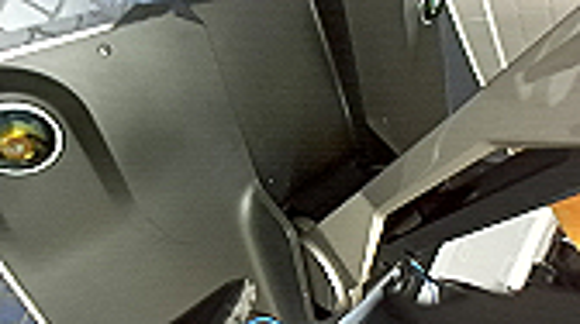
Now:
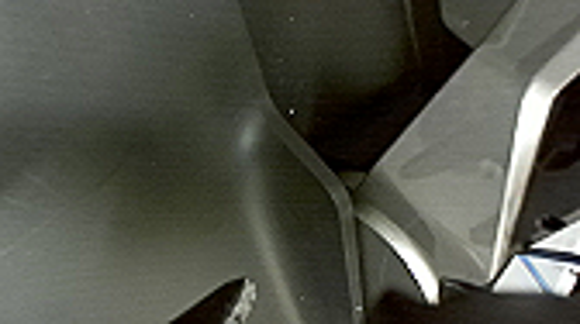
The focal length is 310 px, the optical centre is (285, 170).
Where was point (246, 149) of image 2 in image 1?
[244, 207]
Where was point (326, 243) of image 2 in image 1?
[285, 257]
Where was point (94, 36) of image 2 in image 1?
[178, 163]
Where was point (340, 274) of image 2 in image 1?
[294, 275]
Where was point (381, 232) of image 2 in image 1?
[313, 252]
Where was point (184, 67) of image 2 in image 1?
[215, 171]
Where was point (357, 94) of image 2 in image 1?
[314, 167]
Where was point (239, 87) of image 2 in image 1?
[241, 177]
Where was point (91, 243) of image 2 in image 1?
[170, 254]
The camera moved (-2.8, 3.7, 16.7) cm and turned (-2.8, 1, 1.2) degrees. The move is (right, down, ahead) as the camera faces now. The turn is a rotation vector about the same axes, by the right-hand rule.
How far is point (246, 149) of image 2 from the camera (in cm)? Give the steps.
In image 1: (244, 207)
Lens distortion: small
Corrected for the turn = (244, 207) rotated by (2.8, -1, -1.2) degrees = (239, 193)
Shift in y = 193 - 149 = 44 px
Pixels from centre = 193 - 170 = 23 px
Depth = (focal length * move down - pixels from centre * move ahead) / shift = (310 * 3.7 - 23 * 16.7) / 44 = (1147 - 384.1) / 44 = 762.9 / 44 = 17.3 cm
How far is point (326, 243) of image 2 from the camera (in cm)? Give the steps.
In image 1: (285, 257)
Lens distortion: small
Corrected for the turn = (285, 257) rotated by (2.8, -1, -1.2) degrees = (281, 241)
Shift in x = 281 - 326 = -45 px
Pixels from centre = 281 - 285 = -4 px
Depth = (focal length * move right - pixels from centre * move ahead) / shift = (310 * (-2.8) - (-4) * 16.7) / (-45) = (-868 - (-66.8)) / (-45) = -801.2 / (-45) = 17.8 cm
